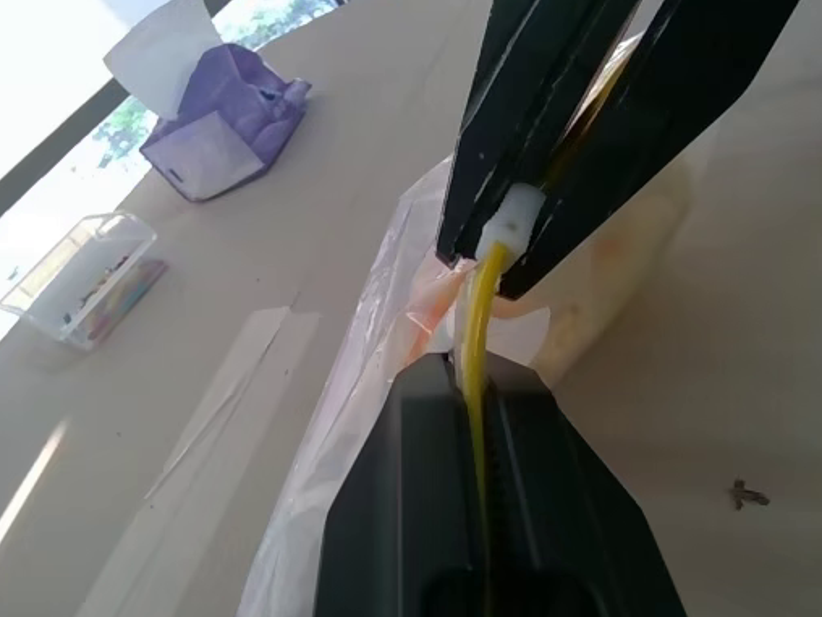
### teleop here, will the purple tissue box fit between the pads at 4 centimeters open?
no

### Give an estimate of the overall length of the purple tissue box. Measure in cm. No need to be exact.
12 centimeters

